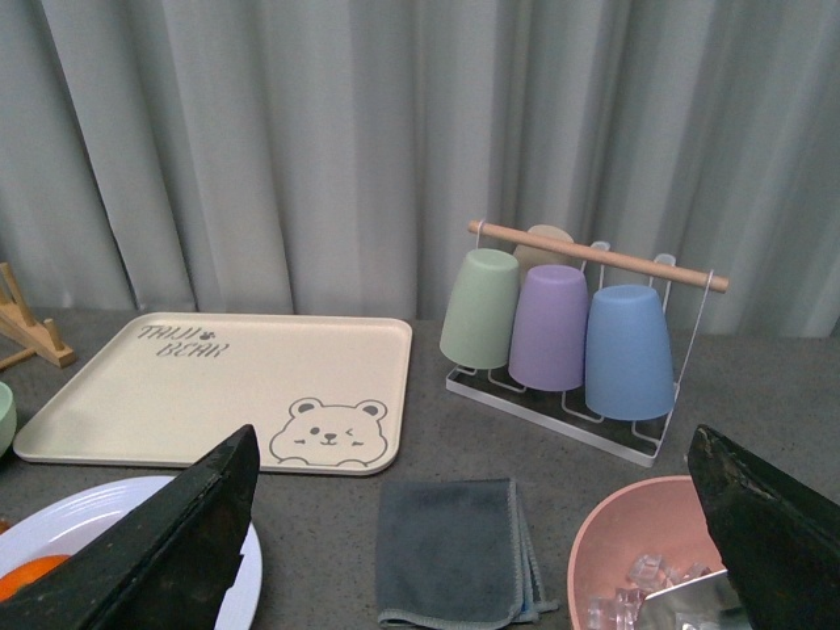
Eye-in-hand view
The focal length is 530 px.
Operator: Robot, how far forward along the gripper's pointing direction is the dark grey cloth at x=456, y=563 from your fingertips in metres?
Robot: around 0.178 m
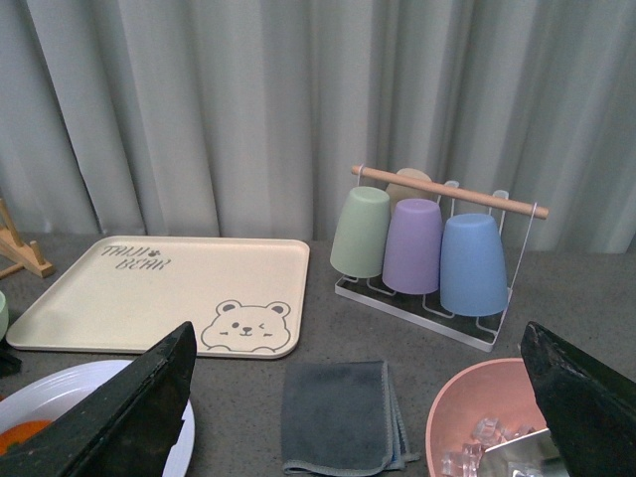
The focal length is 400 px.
Operator: Robot, how far forward along the gripper's pointing direction is the dark grey cloth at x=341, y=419 from your fingertips in metres?
Robot: around 0.184 m
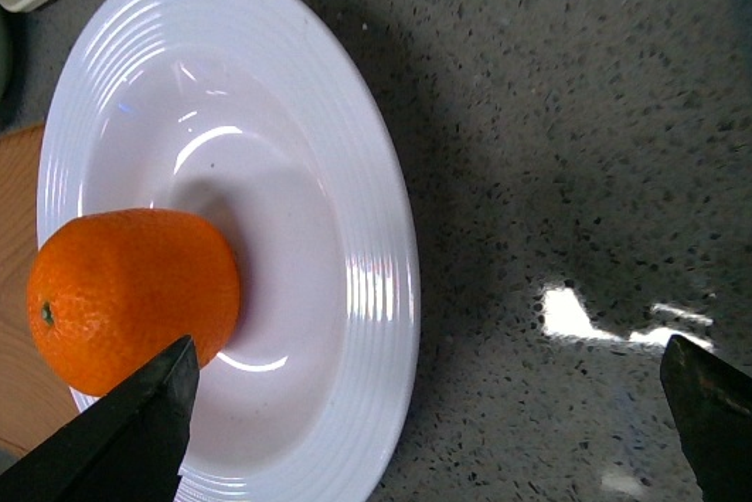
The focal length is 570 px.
Operator: Robot, how far forward along the gripper's pointing direction is the orange from your fingertips in metres?
Robot: around 0.076 m
